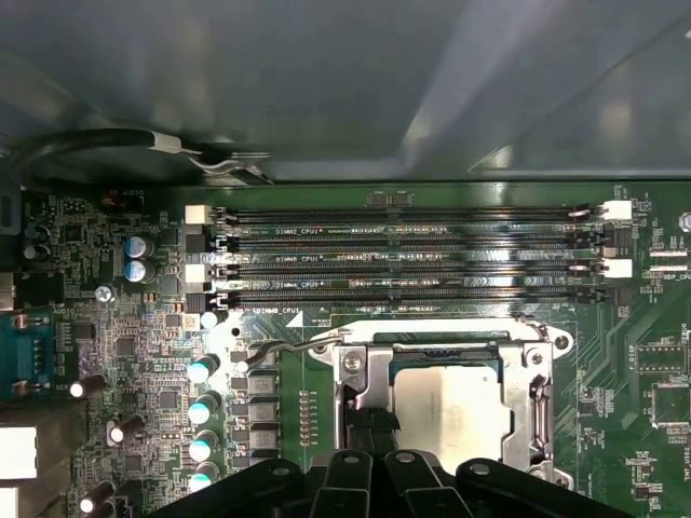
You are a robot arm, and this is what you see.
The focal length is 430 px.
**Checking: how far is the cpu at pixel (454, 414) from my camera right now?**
16.0 centimeters

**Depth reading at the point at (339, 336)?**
16.5 centimeters

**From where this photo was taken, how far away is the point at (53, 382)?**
16.5 centimeters

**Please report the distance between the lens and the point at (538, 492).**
9.8 centimeters

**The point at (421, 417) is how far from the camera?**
16.0 centimeters

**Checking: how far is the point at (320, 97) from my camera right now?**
9.5 centimeters

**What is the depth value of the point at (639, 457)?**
17.0 centimeters

